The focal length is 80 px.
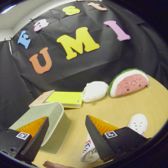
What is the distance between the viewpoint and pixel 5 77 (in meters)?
0.577

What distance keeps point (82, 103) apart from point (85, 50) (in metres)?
0.507

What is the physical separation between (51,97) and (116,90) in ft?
1.477

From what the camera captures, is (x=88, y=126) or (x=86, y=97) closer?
(x=88, y=126)

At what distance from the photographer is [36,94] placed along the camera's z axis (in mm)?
896

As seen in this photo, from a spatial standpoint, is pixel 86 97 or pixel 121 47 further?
pixel 121 47

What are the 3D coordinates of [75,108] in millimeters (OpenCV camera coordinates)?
(-52, 181, 463)

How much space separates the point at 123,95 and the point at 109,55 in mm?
410

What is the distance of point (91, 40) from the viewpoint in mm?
568

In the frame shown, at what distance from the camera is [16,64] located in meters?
0.727

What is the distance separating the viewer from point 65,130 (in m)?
0.260

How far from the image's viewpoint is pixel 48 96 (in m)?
0.523

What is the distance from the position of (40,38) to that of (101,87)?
86.0 cm

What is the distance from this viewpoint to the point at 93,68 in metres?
0.677

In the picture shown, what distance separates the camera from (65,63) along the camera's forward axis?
0.693 meters

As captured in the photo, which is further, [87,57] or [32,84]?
[32,84]

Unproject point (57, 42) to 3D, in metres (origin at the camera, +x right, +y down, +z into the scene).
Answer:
(-0.233, -0.484, 0.607)

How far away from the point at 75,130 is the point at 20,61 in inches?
43.80

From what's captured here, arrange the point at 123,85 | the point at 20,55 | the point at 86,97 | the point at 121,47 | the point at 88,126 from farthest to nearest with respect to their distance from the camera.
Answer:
the point at 20,55
the point at 121,47
the point at 86,97
the point at 123,85
the point at 88,126

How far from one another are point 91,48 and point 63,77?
436mm

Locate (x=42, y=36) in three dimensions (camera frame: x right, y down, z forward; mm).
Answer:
(-420, -626, 586)

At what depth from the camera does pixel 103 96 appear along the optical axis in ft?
1.494

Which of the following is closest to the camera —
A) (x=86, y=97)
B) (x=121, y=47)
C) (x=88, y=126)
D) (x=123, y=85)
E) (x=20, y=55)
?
(x=88, y=126)
